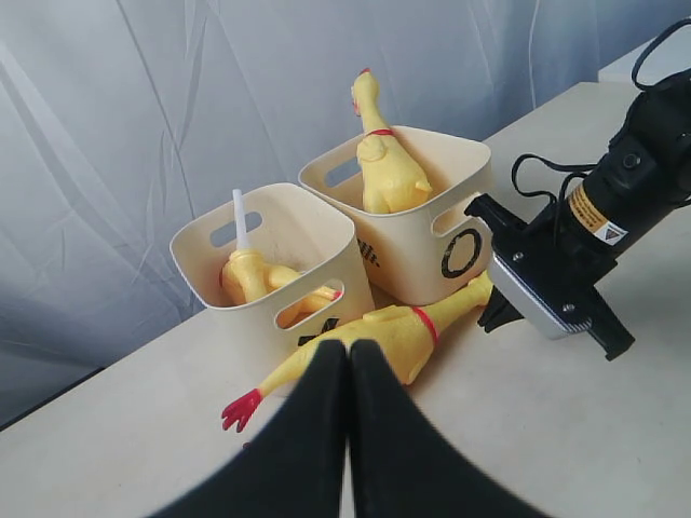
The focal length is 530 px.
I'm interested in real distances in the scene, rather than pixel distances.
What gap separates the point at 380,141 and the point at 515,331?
0.28 metres

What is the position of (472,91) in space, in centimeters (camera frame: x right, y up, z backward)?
(25.5, 28.6, -106.3)

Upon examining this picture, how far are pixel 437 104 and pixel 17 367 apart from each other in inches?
35.80

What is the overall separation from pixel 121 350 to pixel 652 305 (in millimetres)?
828

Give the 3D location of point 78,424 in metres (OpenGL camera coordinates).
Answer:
(-0.325, -0.232, -0.657)

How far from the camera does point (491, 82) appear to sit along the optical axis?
1078 mm

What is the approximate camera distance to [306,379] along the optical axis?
95 mm

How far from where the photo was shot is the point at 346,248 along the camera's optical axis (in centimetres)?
53.1

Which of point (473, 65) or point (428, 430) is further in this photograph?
point (473, 65)

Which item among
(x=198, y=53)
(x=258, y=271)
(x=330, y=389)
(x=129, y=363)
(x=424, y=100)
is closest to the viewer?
(x=330, y=389)

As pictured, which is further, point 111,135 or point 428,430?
point 111,135

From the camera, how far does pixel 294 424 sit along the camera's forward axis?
0.08 m

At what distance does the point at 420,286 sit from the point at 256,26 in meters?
0.49

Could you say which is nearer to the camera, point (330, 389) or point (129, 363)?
point (330, 389)

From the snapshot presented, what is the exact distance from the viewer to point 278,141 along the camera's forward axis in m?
0.91

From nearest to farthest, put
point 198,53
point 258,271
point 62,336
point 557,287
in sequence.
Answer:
1. point 557,287
2. point 258,271
3. point 198,53
4. point 62,336

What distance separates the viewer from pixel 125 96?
0.77 metres

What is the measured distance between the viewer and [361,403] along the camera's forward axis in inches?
3.53

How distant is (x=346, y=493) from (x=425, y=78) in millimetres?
976

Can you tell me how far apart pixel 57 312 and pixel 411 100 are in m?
0.72

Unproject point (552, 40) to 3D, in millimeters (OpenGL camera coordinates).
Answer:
(430, 402, -1111)

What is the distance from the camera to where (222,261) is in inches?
28.53

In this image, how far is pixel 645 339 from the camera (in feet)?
1.70
